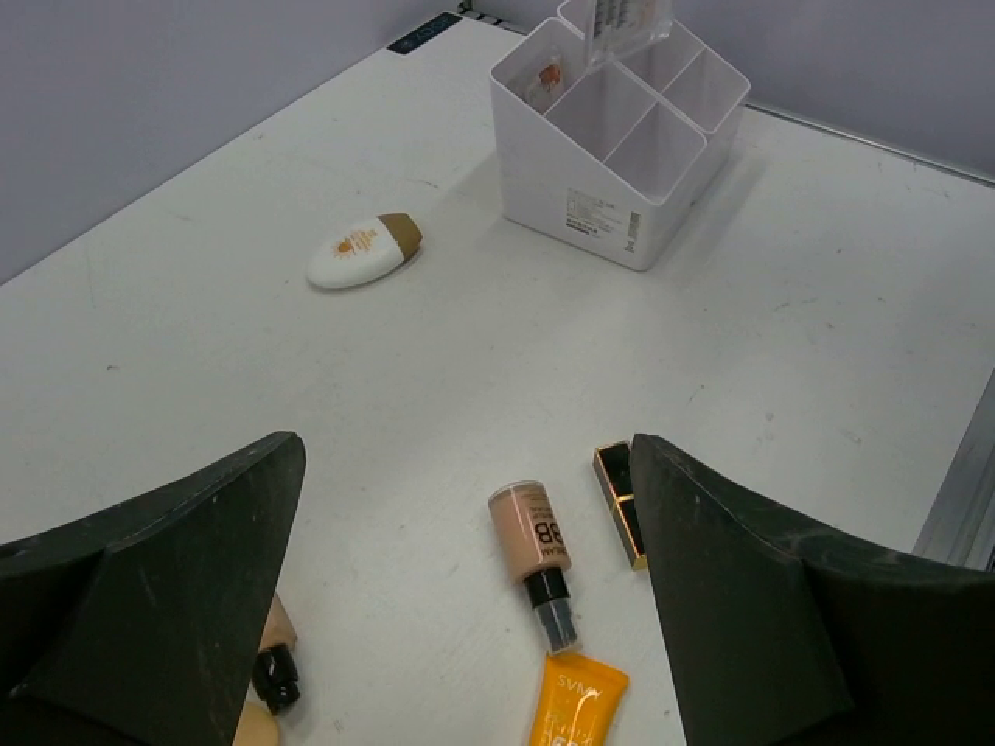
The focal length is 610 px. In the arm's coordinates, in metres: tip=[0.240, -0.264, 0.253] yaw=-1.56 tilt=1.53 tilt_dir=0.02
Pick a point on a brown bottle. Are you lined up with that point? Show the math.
Brown bottle: at (537, 558)
Where the gripper would land if lowered straight down: (501, 666)
Offset right in the picture ≈ 0.022 m
Offset up in the picture ≈ 0.048 m
Picture right, in the arm's axes = (cos(yaw), sin(yaw)) = (cos(-1.56), sin(-1.56)) = (0.011, -1.000)
Picture up, in the arm's axes = (-sin(yaw), cos(yaw)) = (1.000, 0.011)
Move = offset right × picture right + offset up × picture up = 0.022 × (0.011, -1.000) + 0.048 × (1.000, 0.011) = (0.048, -0.021) m
Target = tip + move = (0.240, -0.264) + (0.048, -0.021) = (0.288, -0.285) m
Length of the move = √(0.048² + (-0.021)²) = 0.052 m
Lined up (within 0.02 m)? 0.052 ≥ 0.02, so no
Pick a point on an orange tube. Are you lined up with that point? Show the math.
Orange tube: at (582, 692)
Where the gripper would land if lowered straight down: (501, 666)
Offset right in the picture ≈ 0.043 m
Offset up in the picture ≈ -0.015 m
Picture right, in the arm's axes = (cos(yaw), sin(yaw)) = (cos(-1.56), sin(-1.56)) = (0.011, -1.000)
Picture up, in the arm's axes = (-sin(yaw), cos(yaw)) = (1.000, 0.011)
Move = offset right × picture right + offset up × picture up = 0.043 × (0.011, -1.000) + (-0.015) × (1.000, 0.011) = (-0.015, -0.043) m
Target = tip + move = (0.240, -0.264) + (-0.015, -0.043) = (0.225, -0.307) m
Length of the move = √((-0.015)² + (-0.043)²) = 0.046 m
Lined up (within 0.02 m)? 0.046 ≥ 0.02, so no
